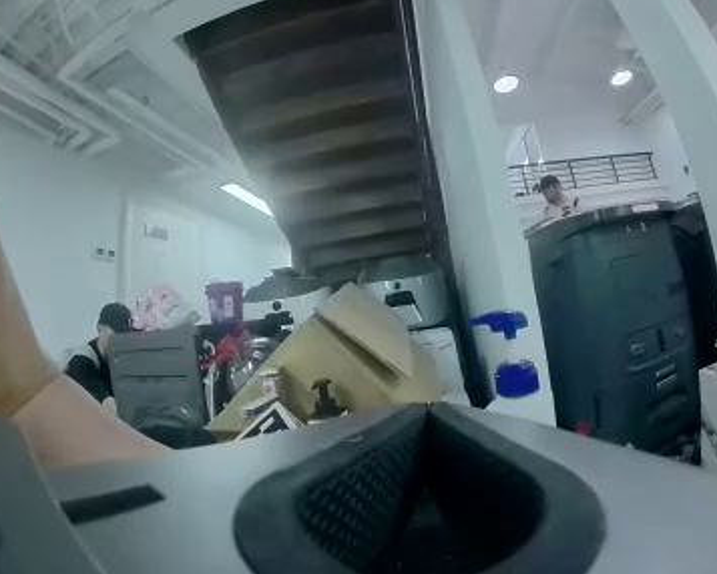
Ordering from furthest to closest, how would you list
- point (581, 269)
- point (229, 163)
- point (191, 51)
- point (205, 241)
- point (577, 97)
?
point (577, 97)
point (205, 241)
point (229, 163)
point (191, 51)
point (581, 269)

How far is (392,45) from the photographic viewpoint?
146.7 cm

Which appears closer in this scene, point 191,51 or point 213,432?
point 213,432

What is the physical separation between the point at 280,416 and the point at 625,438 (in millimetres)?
1067

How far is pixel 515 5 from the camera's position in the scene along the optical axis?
10.097 ft

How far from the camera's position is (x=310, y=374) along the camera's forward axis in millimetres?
723

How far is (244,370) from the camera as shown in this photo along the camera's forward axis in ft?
3.323

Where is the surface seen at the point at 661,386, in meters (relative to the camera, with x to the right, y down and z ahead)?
(1.002, 0.384, 0.702)

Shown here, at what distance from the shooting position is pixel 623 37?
308.5cm

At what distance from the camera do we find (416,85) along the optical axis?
1.697 meters

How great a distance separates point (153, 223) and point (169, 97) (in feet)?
4.440

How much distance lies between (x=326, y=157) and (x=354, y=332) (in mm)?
1774

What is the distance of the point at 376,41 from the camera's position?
1.479 metres

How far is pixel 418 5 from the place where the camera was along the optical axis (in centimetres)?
138.1

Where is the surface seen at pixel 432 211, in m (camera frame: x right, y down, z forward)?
(0.612, -0.635, 2.448)

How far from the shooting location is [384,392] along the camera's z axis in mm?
695

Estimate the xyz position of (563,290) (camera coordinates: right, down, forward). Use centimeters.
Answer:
(70.2, 2.4, 89.9)

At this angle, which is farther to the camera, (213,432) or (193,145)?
(193,145)

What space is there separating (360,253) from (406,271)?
1.143 metres

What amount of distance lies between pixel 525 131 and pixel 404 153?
193.02 inches

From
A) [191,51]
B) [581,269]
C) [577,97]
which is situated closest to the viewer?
[581,269]

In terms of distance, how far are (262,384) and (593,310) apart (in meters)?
1.017

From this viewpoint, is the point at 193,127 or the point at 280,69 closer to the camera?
the point at 280,69
